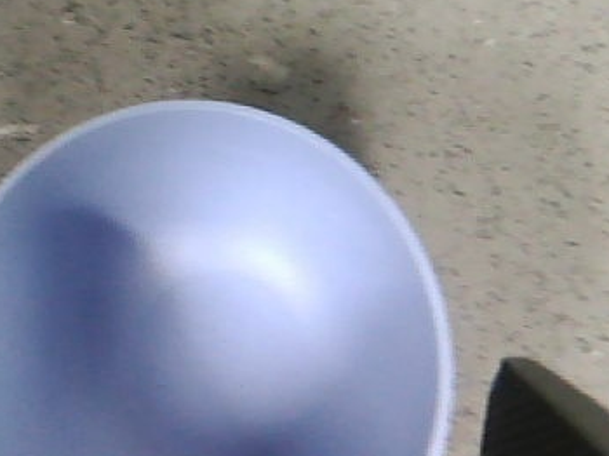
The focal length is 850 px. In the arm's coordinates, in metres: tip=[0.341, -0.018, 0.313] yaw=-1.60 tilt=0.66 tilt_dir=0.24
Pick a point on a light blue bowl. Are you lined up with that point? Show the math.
Light blue bowl: at (190, 369)
Where the gripper would land if it went straight down: (325, 431)
Gap right in the picture ≈ -0.048 m
Gap up in the picture ≈ 0.022 m
Picture right, in the arm's axes = (cos(yaw), sin(yaw)) = (cos(-1.60), sin(-1.60)) = (-0.029, -1.000)
Picture up, in the arm's axes = (-sin(yaw), cos(yaw)) = (1.000, -0.029)
Move = gap right × picture right + gap up × picture up = -0.048 × (-0.029, -1.000) + 0.022 × (1.000, -0.029) = (0.023, 0.047) m
Goal = tip + move = (0.341, -0.018) + (0.023, 0.047) = (0.364, 0.029) m
Distance to move = √(0.023² + 0.047²) = 0.052 m
Lined up (within 0.02 m)? 0.052 ≥ 0.02, so no
